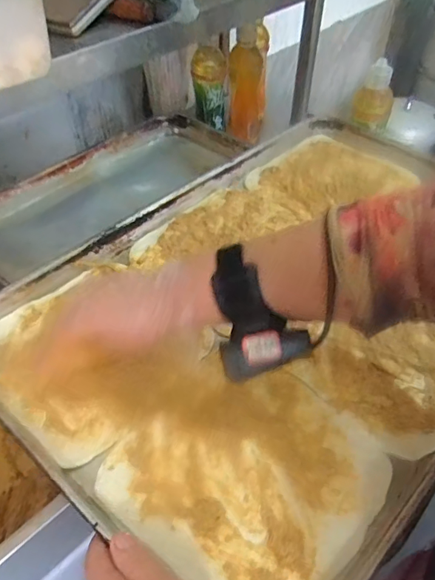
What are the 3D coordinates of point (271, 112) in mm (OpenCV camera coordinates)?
(167, -515, 1449)

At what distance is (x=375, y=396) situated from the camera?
389 millimetres

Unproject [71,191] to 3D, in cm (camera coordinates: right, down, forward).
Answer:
(-20.4, -13.2, 68.2)

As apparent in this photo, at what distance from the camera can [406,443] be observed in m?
0.357

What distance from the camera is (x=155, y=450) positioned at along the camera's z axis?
0.352 meters

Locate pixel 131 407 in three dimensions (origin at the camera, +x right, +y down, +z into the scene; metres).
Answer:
(-0.072, 0.102, 0.378)

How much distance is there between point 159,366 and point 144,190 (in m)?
0.362

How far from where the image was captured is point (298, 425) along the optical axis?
14.69 inches

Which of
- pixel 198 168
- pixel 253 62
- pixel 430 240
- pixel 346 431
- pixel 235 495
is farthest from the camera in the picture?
pixel 253 62

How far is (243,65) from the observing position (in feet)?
3.098

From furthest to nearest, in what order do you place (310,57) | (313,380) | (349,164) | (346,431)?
(310,57)
(349,164)
(313,380)
(346,431)

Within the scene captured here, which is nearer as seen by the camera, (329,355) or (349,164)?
(329,355)

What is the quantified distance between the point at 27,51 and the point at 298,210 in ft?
1.128

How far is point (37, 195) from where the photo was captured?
0.647 metres

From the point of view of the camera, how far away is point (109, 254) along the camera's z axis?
0.521m

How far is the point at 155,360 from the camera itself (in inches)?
16.10

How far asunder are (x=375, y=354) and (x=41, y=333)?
303 mm

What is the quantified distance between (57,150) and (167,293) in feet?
2.575

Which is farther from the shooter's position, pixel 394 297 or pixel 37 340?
pixel 37 340

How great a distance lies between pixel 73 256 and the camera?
493mm

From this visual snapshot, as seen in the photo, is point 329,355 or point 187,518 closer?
point 187,518

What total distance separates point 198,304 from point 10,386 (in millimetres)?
192

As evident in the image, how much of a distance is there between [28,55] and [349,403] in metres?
0.490
